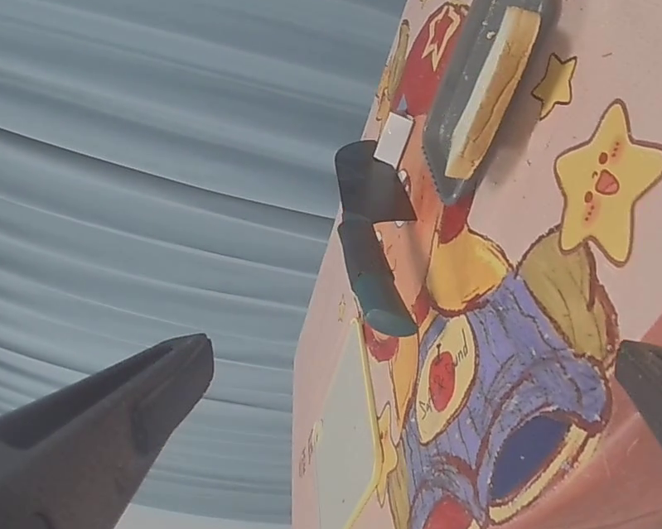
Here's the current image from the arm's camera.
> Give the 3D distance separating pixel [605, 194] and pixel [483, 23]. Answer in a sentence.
The Euclidean distance from pixel [605, 194] to pixel [483, 23] measures 7.2 inches.
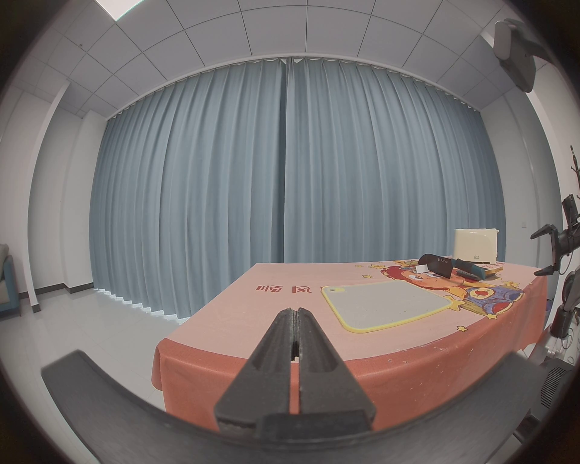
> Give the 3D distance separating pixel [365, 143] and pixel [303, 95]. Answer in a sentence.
The Euclidean distance from pixel [365, 143] to pixel [303, 95] measures 28.7 inches.
